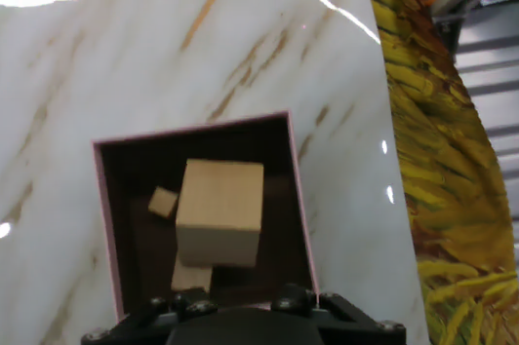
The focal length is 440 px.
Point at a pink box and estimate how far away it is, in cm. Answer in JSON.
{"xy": [299, 210], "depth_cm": 33.5}
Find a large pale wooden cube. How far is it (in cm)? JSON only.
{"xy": [219, 211], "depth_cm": 31.0}
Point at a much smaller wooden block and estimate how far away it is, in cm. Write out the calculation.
Position in the image: (163, 201)
Edges: (157, 214), (168, 190)
Apparent span = sqrt((168 - 157)**2 + (214 - 190)**2) = 26 px
Physical span ~ 2.2 cm
Distance from the camera = focal length * physical span / apparent span = 440 * 2.2 / 26 = 37.2 cm
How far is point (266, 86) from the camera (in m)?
0.39
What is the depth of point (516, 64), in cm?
39.4
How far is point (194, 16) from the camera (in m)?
0.39
